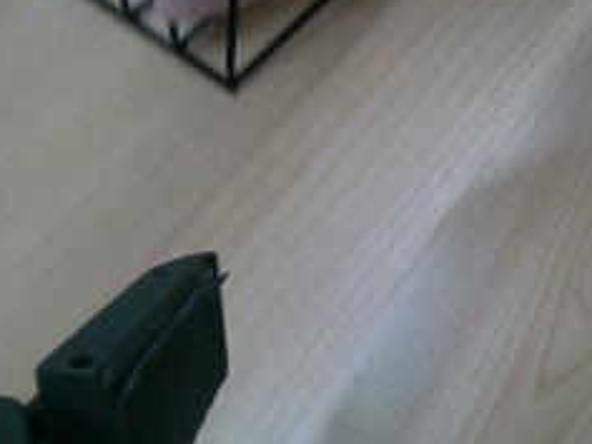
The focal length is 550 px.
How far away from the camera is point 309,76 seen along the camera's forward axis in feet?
0.735

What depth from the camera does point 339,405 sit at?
0.543 ft

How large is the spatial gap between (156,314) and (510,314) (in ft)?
0.414

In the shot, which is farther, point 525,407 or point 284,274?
point 284,274

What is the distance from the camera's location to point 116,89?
0.779 feet

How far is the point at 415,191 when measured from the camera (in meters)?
0.193

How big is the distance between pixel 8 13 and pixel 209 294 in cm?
23.4

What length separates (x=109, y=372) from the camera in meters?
0.067

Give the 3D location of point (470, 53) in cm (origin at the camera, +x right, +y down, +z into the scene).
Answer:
(7.1, -6.8, 21.6)

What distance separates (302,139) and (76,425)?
0.516ft

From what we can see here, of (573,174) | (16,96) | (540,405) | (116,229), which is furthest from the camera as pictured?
(16,96)

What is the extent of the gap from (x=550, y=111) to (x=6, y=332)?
0.208m

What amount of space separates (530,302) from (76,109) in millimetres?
190

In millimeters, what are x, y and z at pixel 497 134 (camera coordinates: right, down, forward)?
(76, -33, 197)

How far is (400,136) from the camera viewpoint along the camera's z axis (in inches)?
8.03

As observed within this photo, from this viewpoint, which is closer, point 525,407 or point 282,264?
point 525,407

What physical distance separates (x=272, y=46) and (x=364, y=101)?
4.9cm

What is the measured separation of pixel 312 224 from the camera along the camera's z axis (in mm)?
194

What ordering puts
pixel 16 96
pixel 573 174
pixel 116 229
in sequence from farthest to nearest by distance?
pixel 16 96 → pixel 116 229 → pixel 573 174

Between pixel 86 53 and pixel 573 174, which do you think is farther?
pixel 86 53

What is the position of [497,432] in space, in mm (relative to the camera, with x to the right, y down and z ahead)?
(60, 63, 152)

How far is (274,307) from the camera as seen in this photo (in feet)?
0.602

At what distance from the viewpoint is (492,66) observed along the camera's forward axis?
0.692 ft
